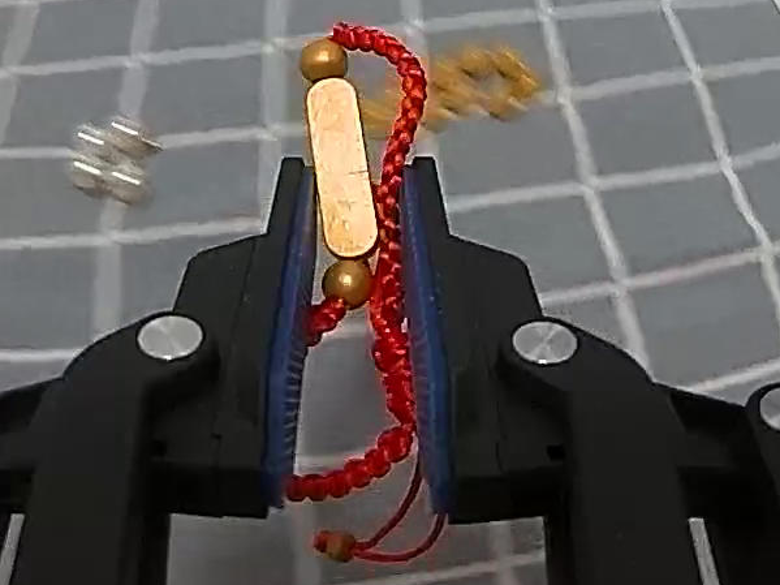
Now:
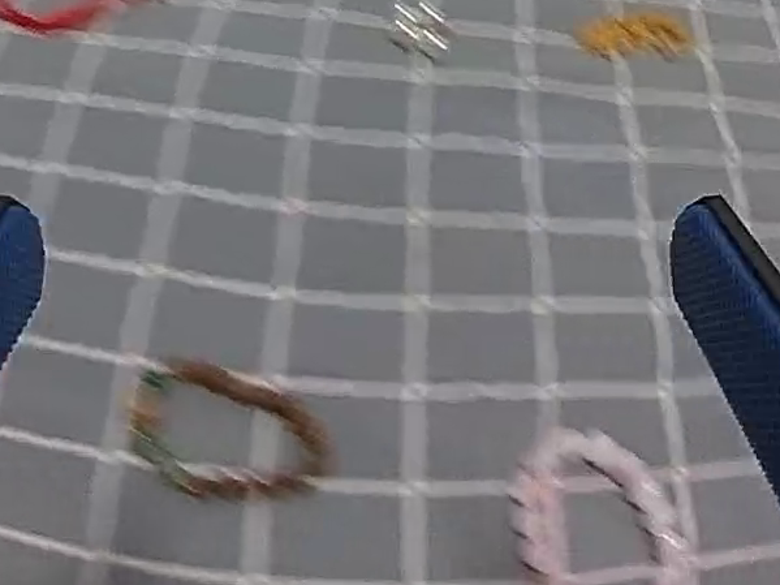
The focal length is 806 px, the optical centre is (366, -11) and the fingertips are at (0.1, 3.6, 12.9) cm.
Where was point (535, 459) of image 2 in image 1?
out of view
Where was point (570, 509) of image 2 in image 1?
out of view
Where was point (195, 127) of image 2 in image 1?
out of view
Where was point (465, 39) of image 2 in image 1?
[180, 156]
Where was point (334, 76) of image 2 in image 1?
out of view
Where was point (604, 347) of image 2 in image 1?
out of view
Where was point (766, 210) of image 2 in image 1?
[680, 359]
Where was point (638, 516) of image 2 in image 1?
out of view
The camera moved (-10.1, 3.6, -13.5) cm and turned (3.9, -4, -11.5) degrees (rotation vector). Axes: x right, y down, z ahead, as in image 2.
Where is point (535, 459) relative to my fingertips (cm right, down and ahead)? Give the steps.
Same point in image 1: out of view, so can't triangulate
Depth by eye ≈ 23.5 cm
Right of the camera ≈ 5.7 cm
Down from the camera ≈ 15.9 cm
From the fingertips = (right, down, depth) − fingertips = (5.7, 15.9, 23.5) − (0.1, 3.6, 12.9) = (5.6, 12.3, 10.6) cm
Is that point where the fingertips would close? no
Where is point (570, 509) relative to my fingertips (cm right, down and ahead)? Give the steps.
Same point in image 1: out of view, so can't triangulate
Depth by eye ≈ 22.3 cm
Right of the camera ≈ 6.9 cm
Down from the camera ≈ 17.5 cm
From the fingertips = (right, down, depth) − fingertips = (6.9, 17.5, 22.3) − (0.1, 3.6, 12.9) = (6.8, 13.9, 9.4) cm
Is that point where the fingertips would close? no
